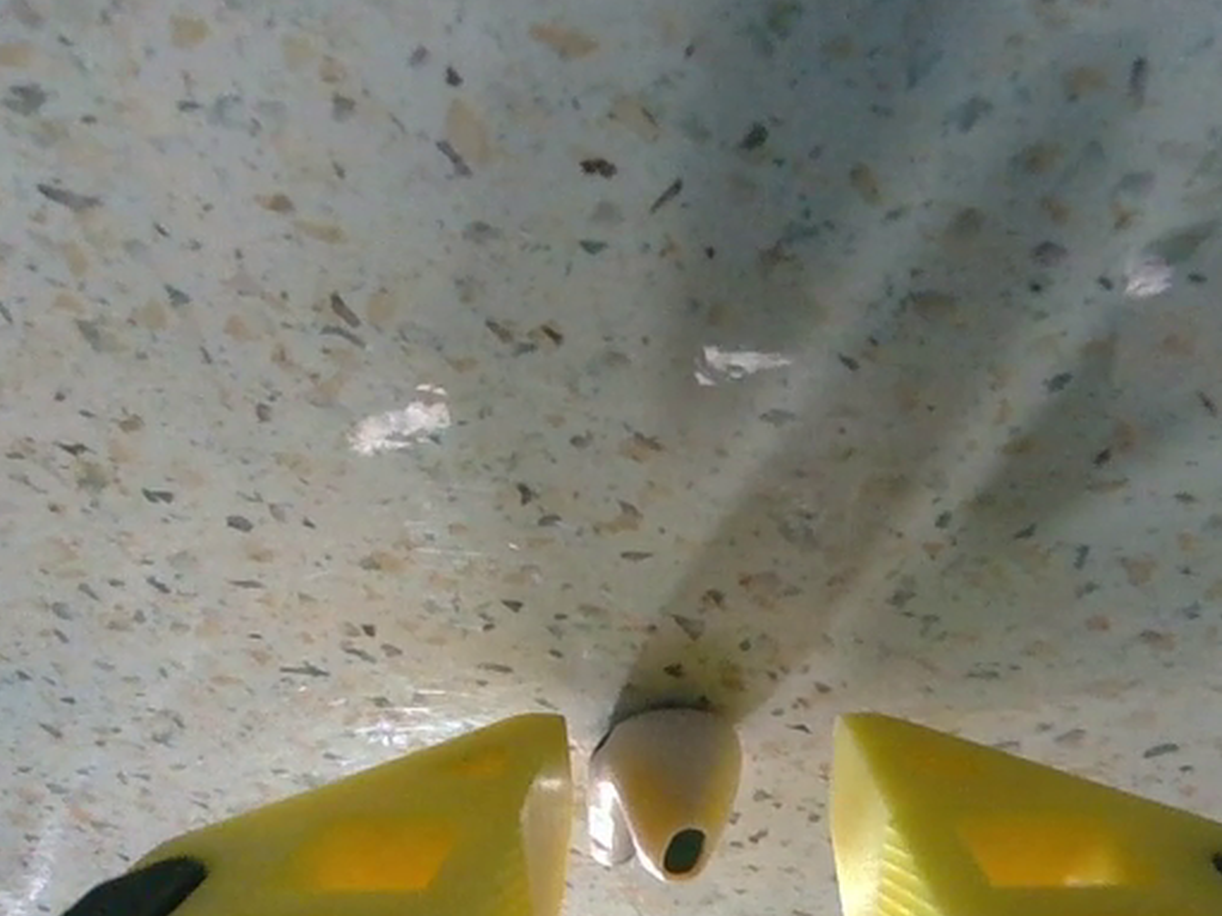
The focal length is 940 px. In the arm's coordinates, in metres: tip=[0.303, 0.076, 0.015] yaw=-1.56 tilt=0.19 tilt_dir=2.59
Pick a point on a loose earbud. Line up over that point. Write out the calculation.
Loose earbud: at (668, 785)
Going straight down, the gripper lands at: (699, 759)
Error right in the picture ≈ -0.003 m
Error up in the picture ≈ 0.002 m
Picture right, in the arm's axes = (cos(yaw), sin(yaw)) = (cos(-1.56), sin(-1.56)) = (0.011, -1.000)
Picture up, in the arm's axes = (-sin(yaw), cos(yaw)) = (1.000, 0.011)
Move = error right * picture right + error up * picture up = -0.003 * (0.011, -1.000) + 0.002 * (1.000, 0.011) = (0.002, 0.003) m
Target = tip + move = (0.303, 0.076) + (0.002, 0.003) = (0.305, 0.079) m
Length of the move = sqrt(0.002^2 + 0.003^2) = 0.004 m
Lined up before moving (within 0.02 m)? 0.004 < 0.02, so yes
